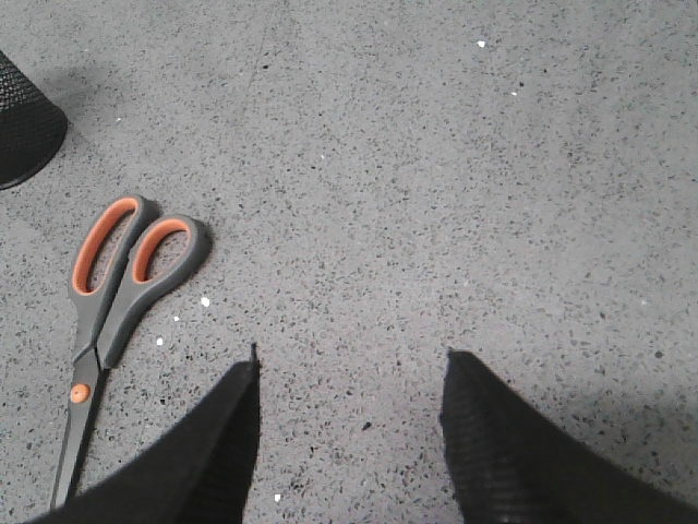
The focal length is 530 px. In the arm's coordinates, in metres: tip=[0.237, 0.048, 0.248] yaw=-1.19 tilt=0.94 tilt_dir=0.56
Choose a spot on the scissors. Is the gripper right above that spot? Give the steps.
Scissors: at (112, 308)
Where the gripper would land: (433, 484)
Offset right in the picture ≈ -0.163 m
Offset up in the picture ≈ 0.098 m
Picture right, in the arm's axes = (cos(yaw), sin(yaw)) = (cos(-1.19), sin(-1.19)) = (0.372, -0.928)
Picture up, in the arm's axes = (-sin(yaw), cos(yaw)) = (0.928, 0.372)
Move = offset right · picture right + offset up · picture up = -0.163 · (0.372, -0.928) + 0.098 · (0.928, 0.372) = (0.030, 0.188) m
Goal = tip + move = (0.237, 0.048) + (0.030, 0.188) = (0.267, 0.236) m
Length of the move = √(0.030² + 0.188²) = 0.190 m
Lined up (within 0.02 m)? 0.190 ≥ 0.02, so no
